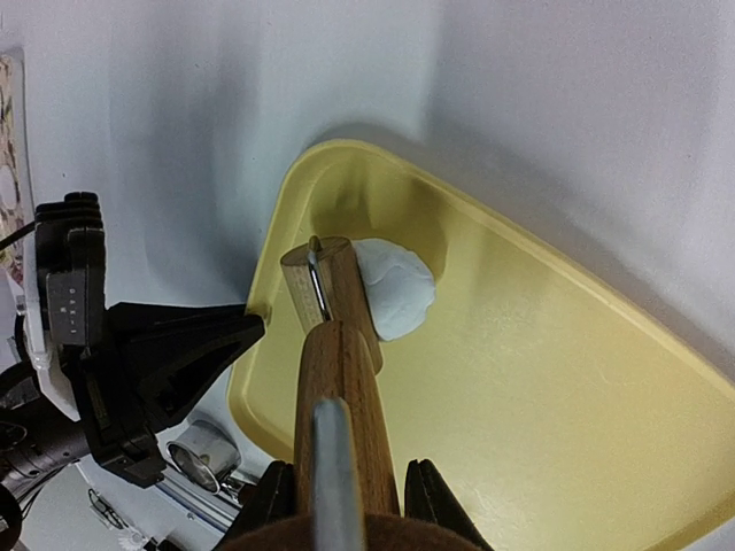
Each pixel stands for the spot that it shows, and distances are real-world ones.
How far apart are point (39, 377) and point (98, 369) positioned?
1.27 inches

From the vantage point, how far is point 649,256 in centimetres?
12.0

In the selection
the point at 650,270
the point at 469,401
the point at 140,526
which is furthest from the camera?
the point at 140,526

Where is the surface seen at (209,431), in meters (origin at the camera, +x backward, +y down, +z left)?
(-0.297, 0.129, 0.124)

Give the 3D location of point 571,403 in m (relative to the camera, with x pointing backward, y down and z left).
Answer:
(-0.157, 0.058, -0.097)

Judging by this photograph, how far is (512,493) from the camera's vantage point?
7.61 inches

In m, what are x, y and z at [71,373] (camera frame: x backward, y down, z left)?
(-0.139, 0.043, 0.126)

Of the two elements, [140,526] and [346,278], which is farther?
[140,526]

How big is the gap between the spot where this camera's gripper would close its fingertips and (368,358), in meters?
0.036

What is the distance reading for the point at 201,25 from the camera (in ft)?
0.512

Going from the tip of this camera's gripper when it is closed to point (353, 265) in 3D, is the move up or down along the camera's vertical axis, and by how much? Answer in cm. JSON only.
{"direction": "up", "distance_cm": 5.5}

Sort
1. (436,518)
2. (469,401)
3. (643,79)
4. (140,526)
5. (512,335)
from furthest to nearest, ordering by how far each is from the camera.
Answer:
(140,526) → (469,401) → (512,335) → (643,79) → (436,518)

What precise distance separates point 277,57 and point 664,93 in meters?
0.151

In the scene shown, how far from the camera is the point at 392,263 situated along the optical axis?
5.79 inches

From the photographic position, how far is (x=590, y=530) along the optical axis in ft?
0.598

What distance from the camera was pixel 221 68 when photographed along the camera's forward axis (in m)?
0.162

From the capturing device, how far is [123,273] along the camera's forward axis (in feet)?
0.869

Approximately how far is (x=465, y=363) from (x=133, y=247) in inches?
8.87

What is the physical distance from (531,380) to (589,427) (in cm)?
4.2

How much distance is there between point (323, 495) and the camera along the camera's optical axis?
0.064 m

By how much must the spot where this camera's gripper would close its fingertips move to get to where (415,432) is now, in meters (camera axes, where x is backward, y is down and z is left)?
(-0.108, 0.033, -0.028)

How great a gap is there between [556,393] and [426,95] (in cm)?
13.7

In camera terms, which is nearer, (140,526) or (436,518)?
(436,518)

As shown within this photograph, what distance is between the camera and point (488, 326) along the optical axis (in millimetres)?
160

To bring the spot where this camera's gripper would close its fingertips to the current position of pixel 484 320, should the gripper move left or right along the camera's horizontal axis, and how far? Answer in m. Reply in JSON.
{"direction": "right", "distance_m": 0.050}

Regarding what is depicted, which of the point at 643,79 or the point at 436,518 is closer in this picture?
the point at 436,518

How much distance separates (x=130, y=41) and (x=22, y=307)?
6.73 inches
